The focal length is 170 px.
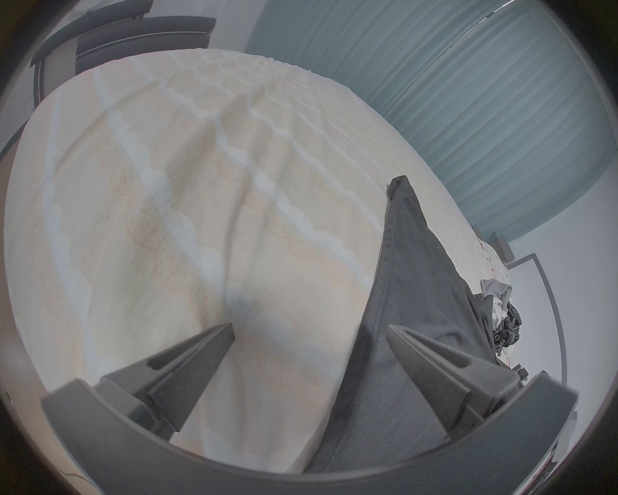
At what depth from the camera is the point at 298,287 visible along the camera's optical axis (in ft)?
0.349

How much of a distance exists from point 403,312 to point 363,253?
0.230 ft

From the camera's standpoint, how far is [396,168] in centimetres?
35.9

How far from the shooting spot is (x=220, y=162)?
11.4 cm

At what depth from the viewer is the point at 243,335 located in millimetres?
77

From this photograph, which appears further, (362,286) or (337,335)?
(362,286)

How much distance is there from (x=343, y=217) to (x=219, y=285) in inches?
4.97

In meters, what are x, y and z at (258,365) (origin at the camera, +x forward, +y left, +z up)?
(0.074, 0.025, -0.061)

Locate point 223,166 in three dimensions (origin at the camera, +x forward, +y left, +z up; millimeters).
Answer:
(114, 66, 63)

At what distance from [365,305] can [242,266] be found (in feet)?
0.326

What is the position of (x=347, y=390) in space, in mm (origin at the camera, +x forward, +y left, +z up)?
(85, -26, -91)

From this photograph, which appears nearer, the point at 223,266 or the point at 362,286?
the point at 223,266

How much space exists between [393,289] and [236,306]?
0.137 metres

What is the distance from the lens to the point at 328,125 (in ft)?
0.858

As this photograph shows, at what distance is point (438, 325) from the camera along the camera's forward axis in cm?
15.8

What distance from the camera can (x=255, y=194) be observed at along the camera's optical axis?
118mm

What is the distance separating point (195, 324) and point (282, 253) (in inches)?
2.61

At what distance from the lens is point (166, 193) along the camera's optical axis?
0.266ft

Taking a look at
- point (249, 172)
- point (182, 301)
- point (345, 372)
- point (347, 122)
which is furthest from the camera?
point (347, 122)

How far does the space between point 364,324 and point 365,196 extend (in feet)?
0.512

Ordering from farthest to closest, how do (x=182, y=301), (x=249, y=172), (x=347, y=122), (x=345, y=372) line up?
(x=347, y=122), (x=249, y=172), (x=345, y=372), (x=182, y=301)

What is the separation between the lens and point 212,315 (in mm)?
74
